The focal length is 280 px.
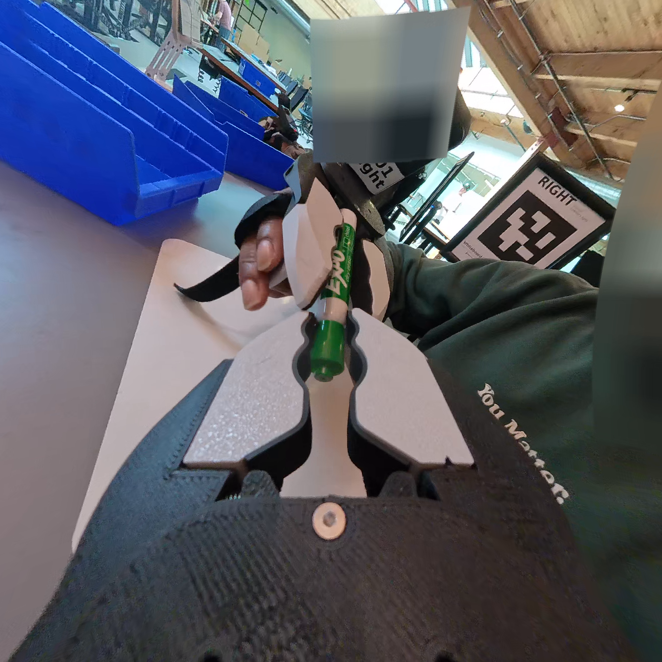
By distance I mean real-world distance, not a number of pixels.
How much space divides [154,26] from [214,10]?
3.596 ft

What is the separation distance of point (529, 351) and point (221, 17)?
6.418 metres

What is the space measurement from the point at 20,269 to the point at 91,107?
0.142 metres

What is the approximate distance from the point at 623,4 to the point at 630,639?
5282mm

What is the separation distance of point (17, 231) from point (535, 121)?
6.620 meters

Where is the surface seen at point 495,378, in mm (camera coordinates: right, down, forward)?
(193, 56, 326)

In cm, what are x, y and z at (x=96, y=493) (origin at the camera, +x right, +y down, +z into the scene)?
(-12.7, 8.8, 15.0)

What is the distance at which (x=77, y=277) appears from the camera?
0.230 m

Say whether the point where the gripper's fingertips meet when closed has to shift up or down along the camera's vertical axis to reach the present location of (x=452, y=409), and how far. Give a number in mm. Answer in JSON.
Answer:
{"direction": "down", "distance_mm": 30}

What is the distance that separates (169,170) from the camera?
0.428 metres

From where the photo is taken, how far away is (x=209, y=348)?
10.12 inches

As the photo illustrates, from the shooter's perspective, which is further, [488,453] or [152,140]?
[152,140]

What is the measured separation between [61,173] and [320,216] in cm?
29.4

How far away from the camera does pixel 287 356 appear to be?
9.6 centimetres

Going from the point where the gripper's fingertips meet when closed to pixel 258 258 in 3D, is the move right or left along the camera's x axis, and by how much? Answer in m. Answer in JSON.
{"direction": "left", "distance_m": 0.040}

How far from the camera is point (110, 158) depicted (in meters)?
0.250

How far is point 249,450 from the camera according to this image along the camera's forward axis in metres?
0.065

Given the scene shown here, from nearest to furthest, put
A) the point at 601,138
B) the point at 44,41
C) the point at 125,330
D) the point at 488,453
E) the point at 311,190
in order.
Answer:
1. the point at 488,453
2. the point at 311,190
3. the point at 125,330
4. the point at 44,41
5. the point at 601,138

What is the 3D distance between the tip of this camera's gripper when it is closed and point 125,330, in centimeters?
18.3

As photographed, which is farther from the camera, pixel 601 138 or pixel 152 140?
pixel 601 138

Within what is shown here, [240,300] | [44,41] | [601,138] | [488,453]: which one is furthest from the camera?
[601,138]

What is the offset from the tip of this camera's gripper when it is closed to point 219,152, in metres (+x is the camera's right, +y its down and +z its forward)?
(-0.165, -0.257, 0.270)

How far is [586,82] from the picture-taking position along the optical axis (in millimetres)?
3890

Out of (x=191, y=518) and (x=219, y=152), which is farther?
(x=219, y=152)

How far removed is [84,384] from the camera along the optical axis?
0.181 metres

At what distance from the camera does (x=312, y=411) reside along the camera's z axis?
277 mm

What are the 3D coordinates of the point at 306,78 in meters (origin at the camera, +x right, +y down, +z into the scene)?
(-0.450, -4.551, 4.998)
